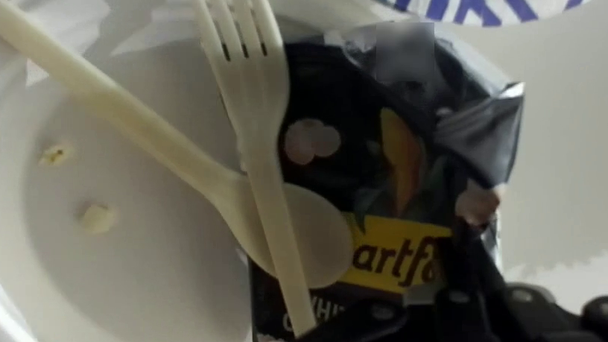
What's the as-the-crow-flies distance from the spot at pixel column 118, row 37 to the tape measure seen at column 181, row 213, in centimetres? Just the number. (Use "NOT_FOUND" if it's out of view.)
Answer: NOT_FOUND
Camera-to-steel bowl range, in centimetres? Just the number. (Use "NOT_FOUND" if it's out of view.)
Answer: NOT_FOUND
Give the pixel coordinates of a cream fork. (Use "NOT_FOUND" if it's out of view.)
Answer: column 263, row 106
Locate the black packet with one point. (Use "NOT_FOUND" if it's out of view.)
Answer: column 396, row 162
